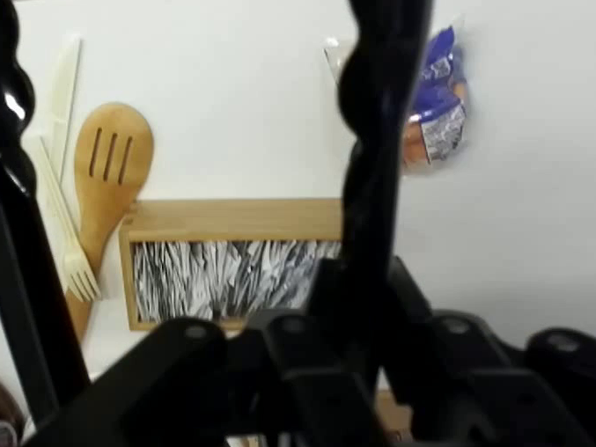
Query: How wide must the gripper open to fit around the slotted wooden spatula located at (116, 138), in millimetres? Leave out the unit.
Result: 50
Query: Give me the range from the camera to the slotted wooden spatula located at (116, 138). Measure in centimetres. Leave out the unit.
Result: 49.6
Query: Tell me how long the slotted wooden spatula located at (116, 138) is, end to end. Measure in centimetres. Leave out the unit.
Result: 12.7
